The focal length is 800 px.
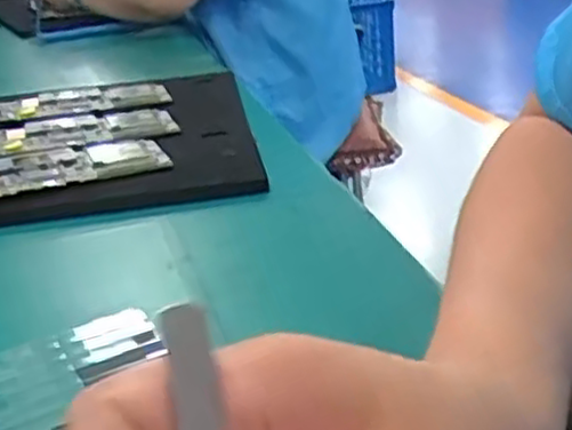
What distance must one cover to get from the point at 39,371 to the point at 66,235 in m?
0.156

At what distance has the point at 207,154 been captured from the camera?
23.52 inches

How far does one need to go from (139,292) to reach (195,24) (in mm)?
771

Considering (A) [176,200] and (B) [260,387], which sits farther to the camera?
(A) [176,200]

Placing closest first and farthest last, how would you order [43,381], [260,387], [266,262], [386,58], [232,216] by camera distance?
[260,387] < [43,381] < [266,262] < [232,216] < [386,58]

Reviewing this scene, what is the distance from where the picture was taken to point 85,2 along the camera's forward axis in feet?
3.790

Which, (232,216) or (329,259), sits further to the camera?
(232,216)

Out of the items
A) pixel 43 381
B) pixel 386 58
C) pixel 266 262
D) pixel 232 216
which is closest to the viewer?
pixel 43 381

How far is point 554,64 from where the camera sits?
0.359 m

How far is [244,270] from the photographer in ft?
1.456

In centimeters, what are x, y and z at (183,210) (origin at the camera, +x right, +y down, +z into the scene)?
(-6.6, -0.3, 52.4)

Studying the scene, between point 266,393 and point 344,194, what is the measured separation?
1.141 feet

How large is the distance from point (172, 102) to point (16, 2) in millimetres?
785

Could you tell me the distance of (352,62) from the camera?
134.7cm

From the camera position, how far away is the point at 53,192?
1.776 ft

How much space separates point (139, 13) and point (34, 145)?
0.525 metres

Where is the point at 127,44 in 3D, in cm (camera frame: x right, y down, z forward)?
(-22.3, -24.0, 114.1)

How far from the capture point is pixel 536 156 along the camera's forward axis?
0.340 m

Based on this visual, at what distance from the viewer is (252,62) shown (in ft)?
3.801

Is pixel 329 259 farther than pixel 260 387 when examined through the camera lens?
Yes

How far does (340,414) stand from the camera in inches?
6.89

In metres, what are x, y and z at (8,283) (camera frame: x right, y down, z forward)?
(-0.151, 0.037, 0.445)

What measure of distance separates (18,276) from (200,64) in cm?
50.0
